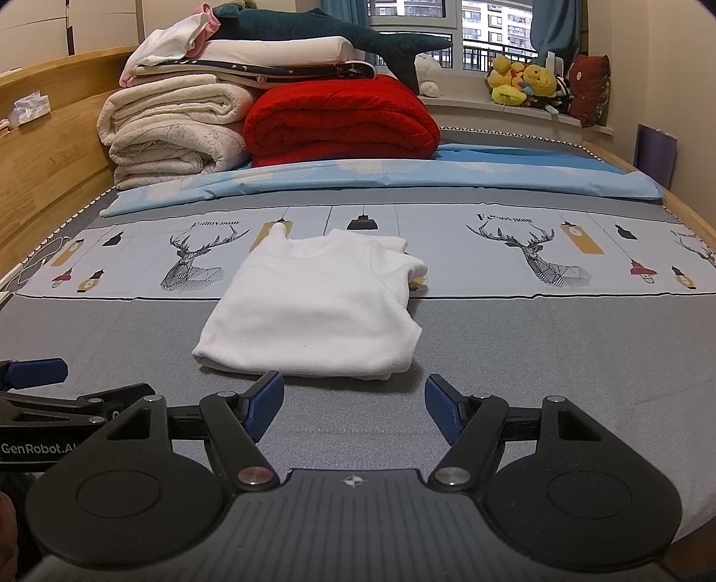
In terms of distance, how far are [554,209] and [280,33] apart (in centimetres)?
103.0

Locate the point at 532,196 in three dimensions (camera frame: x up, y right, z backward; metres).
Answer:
(0.264, 0.454, -0.744)

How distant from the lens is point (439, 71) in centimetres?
126.1

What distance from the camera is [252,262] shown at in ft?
1.484

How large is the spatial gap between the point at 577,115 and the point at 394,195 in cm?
125.4

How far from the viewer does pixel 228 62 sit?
33.44 inches

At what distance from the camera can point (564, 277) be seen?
47.7 cm

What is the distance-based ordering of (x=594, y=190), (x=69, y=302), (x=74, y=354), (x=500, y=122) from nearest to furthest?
(x=74, y=354)
(x=69, y=302)
(x=594, y=190)
(x=500, y=122)

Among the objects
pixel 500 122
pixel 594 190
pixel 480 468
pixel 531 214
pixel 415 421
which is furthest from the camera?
pixel 500 122

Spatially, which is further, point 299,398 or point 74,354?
point 74,354

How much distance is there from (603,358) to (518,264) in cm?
22.2

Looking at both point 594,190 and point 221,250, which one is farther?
point 594,190

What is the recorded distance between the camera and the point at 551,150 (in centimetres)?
107.8

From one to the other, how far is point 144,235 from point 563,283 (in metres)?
0.886

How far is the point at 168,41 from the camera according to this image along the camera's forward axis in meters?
0.761

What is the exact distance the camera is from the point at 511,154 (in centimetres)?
102.8

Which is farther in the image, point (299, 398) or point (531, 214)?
point (531, 214)

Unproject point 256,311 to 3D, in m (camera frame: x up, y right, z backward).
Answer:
(-0.014, -0.114, -0.377)

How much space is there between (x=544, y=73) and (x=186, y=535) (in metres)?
1.826

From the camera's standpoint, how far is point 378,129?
34.87 inches

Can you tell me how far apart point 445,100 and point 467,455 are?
1553 mm

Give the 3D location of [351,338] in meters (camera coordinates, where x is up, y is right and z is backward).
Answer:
(-0.040, -0.003, -0.345)

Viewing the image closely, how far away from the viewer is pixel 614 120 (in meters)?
1.097
